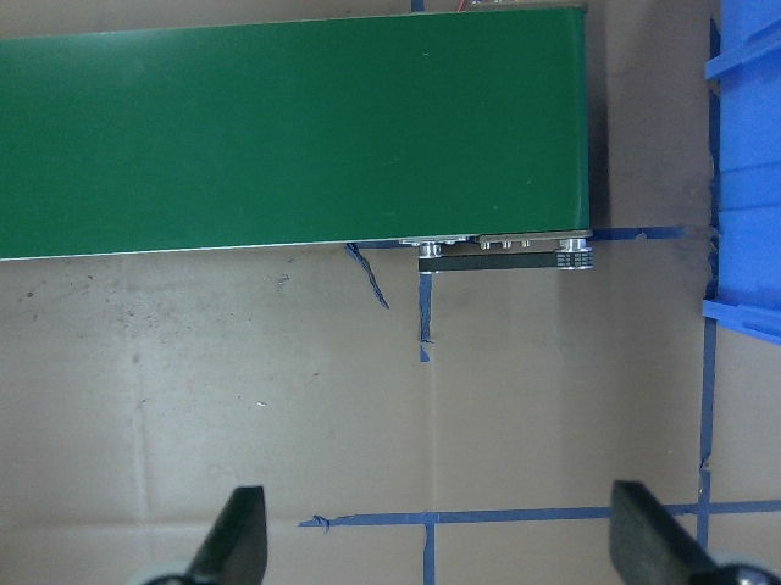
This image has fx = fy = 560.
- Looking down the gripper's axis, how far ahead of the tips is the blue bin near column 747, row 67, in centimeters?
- 25.7cm.
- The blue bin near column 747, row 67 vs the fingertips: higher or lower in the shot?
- Higher.
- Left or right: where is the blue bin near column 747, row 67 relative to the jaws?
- Right.
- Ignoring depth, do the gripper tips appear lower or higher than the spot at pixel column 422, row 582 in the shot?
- Higher.
